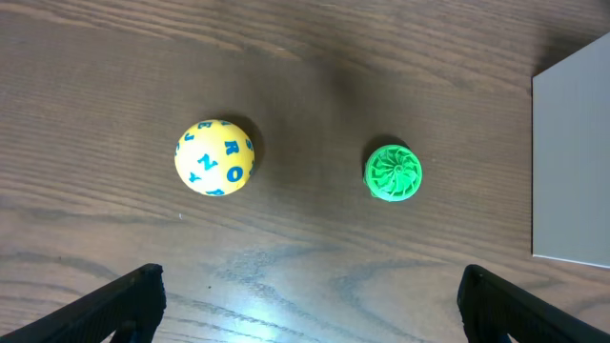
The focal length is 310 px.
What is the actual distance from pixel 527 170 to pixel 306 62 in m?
0.251

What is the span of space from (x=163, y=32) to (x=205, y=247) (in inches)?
8.86

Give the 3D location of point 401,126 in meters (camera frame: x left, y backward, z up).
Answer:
(-0.096, -0.314, 0.047)

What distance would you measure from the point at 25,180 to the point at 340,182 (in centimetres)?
30.3

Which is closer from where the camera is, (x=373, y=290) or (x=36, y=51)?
(x=373, y=290)

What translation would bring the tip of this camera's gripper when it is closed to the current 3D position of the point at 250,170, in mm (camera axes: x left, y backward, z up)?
(47, -169, 36)

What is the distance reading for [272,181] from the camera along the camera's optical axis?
0.989 ft

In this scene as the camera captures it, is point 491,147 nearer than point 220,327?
No

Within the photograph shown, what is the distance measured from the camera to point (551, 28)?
0.336m

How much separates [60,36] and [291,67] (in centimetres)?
24.1

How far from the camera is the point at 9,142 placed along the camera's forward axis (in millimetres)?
299

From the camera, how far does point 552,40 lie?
13.14 inches

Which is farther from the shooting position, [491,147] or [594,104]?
[491,147]

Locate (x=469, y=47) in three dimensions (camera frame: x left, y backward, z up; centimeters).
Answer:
(-17.4, -32.9, 13.4)

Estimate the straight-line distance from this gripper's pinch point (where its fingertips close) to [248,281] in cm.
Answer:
21.0

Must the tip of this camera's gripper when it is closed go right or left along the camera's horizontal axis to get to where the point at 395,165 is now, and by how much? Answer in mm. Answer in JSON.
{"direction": "right", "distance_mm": 80}

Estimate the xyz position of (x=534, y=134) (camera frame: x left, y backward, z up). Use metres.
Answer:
(-0.234, -0.316, 0.039)

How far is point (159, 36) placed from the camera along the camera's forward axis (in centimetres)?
32.0

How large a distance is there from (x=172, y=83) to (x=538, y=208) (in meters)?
0.379

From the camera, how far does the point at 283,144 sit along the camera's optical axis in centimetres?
30.7

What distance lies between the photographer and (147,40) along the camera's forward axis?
0.319 meters

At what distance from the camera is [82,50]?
1.034ft

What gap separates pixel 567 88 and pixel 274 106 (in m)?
0.269

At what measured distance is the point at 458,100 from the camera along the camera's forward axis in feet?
1.051

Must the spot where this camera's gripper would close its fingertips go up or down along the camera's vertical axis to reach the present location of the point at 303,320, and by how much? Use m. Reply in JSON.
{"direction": "down", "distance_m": 0.103}
